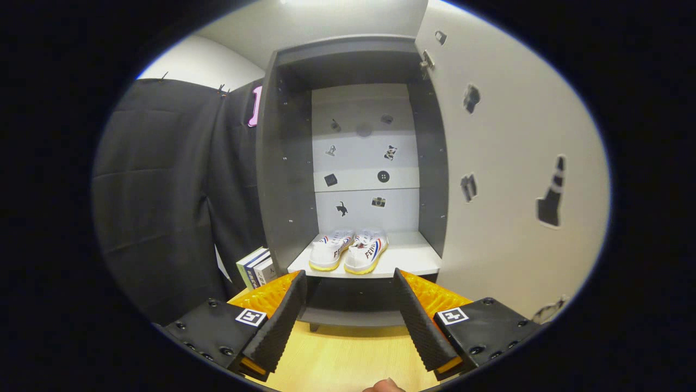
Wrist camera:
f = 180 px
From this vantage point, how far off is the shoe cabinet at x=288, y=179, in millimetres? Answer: Depth: 400 millimetres.
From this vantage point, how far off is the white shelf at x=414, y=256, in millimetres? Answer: Depth: 377 millimetres.
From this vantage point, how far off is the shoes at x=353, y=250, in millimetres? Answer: Depth: 338 millimetres.
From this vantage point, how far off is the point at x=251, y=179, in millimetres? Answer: Depth: 750 millimetres.
